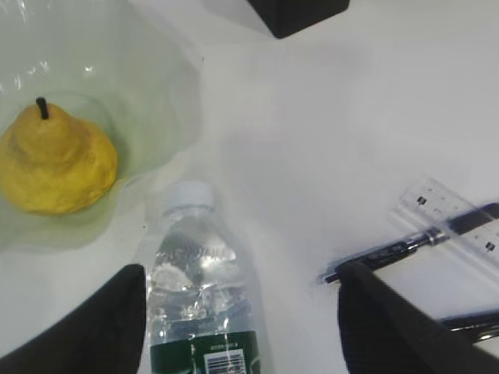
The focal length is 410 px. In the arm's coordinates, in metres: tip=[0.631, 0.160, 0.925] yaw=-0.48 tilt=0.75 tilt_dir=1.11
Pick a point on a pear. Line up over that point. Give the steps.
Pear: at (54, 162)
Going straight down, the gripper lands at: (242, 318)
Error right in the image ~ -0.109 m
Error up in the image ~ 0.083 m
Image right, in the arm's axes = (cos(yaw), sin(yaw)) = (cos(-0.48), sin(-0.48)) = (0.887, -0.462)
Image up, in the arm's axes = (-sin(yaw), cos(yaw)) = (0.462, 0.887)
Move = error right * image right + error up * image up = -0.109 * (0.887, -0.462) + 0.083 * (0.462, 0.887) = (-0.058, 0.124) m
Target = tip + move = (0.631, 0.160) + (-0.058, 0.124) = (0.573, 0.284) m
Length of the move = sqrt((-0.058)**2 + 0.124**2) = 0.137 m
Lined up before moving (within 0.02 m)? 0.137 >= 0.02, so no
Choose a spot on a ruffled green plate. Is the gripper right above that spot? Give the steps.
Ruffled green plate: at (156, 99)
Going straight down, the gripper lands at: (242, 318)
Error right in the image ~ -0.064 m
Error up in the image ~ 0.153 m
Image right, in the arm's axes = (cos(yaw), sin(yaw)) = (cos(-0.48), sin(-0.48)) = (0.887, -0.462)
Image up, in the arm's axes = (-sin(yaw), cos(yaw)) = (0.462, 0.887)
Move = error right * image right + error up * image up = -0.064 * (0.887, -0.462) + 0.153 * (0.462, 0.887) = (0.014, 0.165) m
Target = tip + move = (0.631, 0.160) + (0.014, 0.165) = (0.645, 0.325) m
Length of the move = sqrt(0.014**2 + 0.165**2) = 0.166 m
Lined up (within 0.02 m)? 0.166 >= 0.02, so no
